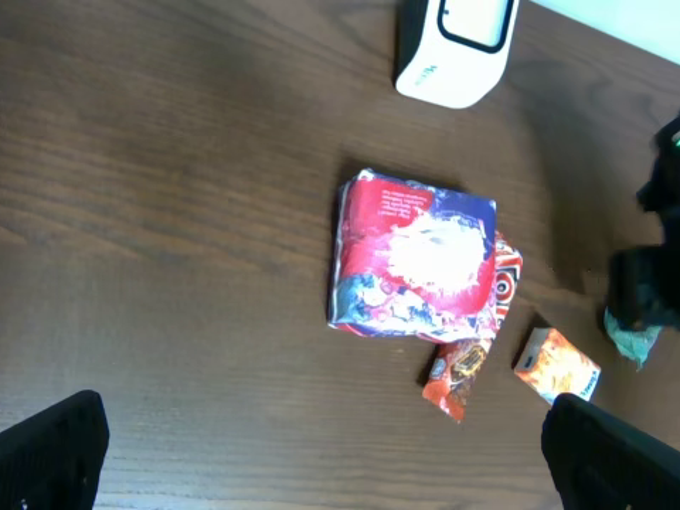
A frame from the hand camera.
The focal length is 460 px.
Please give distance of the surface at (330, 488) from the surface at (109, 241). The real-world distance between the surface at (330, 488) and the surface at (109, 241) is approximately 25.0 centimetres.
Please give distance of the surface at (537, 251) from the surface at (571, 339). The real-world distance between the surface at (537, 251) and the surface at (571, 339) is approximately 9.7 centimetres.
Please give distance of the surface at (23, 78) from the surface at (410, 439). The real-world distance between the surface at (23, 78) and the surface at (410, 439) is approximately 40.5 centimetres.
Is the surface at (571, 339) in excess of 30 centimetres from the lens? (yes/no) yes
